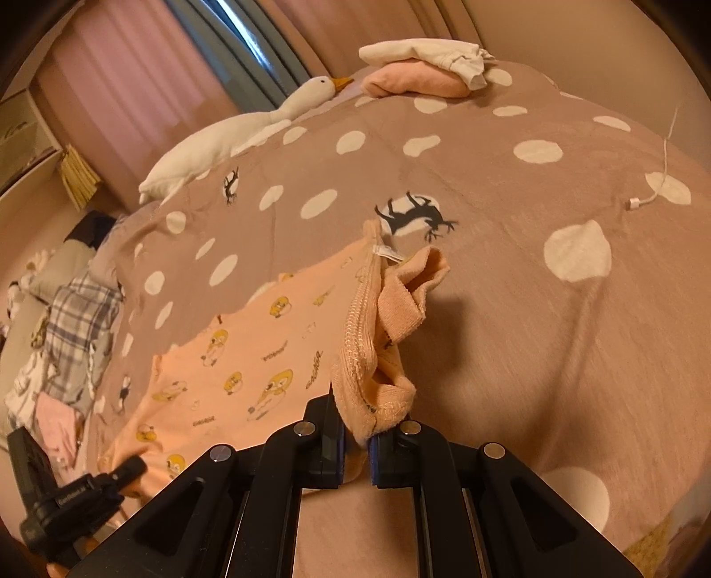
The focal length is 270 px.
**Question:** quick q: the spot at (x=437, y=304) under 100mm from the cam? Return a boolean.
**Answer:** false

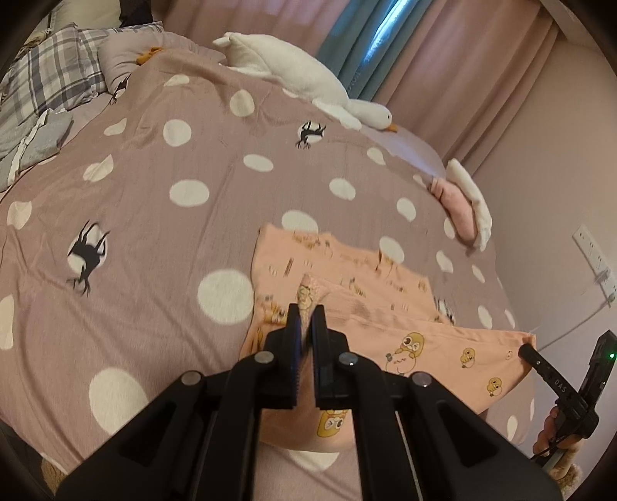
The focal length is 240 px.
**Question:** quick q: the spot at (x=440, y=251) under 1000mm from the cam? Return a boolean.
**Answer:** true

